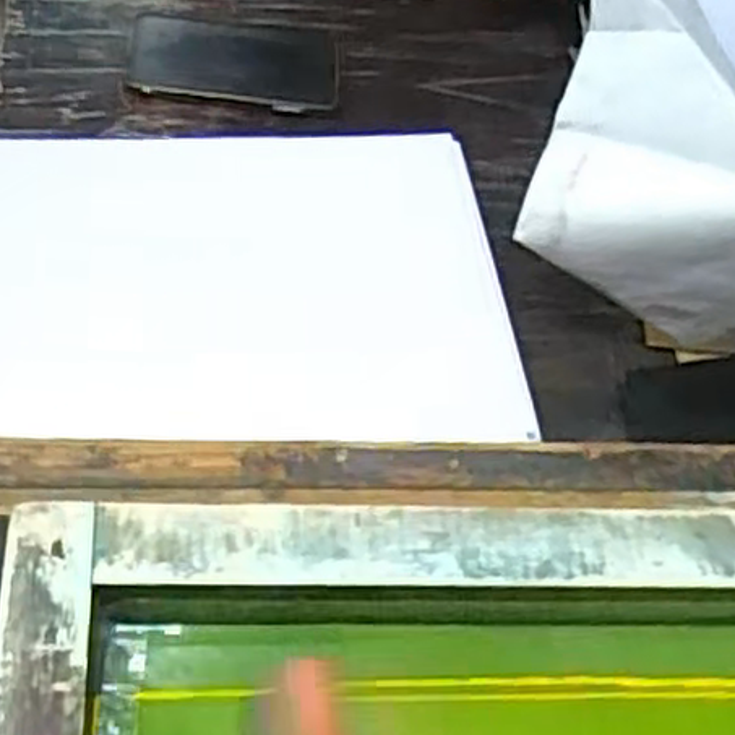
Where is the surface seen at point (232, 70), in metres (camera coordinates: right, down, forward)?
(-0.101, -0.224, 0.777)

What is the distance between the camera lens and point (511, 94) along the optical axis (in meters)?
0.823

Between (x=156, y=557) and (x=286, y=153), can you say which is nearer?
(x=156, y=557)

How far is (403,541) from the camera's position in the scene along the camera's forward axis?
0.420 m

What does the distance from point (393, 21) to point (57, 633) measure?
2.018 feet

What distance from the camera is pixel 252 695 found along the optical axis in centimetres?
42.4

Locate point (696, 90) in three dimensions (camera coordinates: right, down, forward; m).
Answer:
(0.185, -0.160, 0.613)

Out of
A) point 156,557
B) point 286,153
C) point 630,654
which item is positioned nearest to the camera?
point 156,557

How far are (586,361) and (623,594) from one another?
0.320m

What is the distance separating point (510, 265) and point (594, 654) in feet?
1.127

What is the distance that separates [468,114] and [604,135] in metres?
0.191

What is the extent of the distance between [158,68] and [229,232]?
15.6 centimetres

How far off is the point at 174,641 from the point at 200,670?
14 millimetres

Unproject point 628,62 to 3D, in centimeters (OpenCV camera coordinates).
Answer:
(15.2, -18.0, 62.6)

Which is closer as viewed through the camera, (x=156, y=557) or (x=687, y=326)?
(x=156, y=557)

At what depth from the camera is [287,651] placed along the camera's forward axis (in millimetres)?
435

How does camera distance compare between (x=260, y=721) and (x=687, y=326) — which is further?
(x=687, y=326)

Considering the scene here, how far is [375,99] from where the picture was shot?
80.8cm

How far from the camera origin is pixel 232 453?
48.6 centimetres

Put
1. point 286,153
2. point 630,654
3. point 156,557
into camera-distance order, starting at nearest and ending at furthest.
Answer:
point 156,557 < point 630,654 < point 286,153

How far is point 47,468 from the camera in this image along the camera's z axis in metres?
0.470

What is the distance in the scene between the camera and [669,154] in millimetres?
631

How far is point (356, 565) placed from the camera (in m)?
0.413
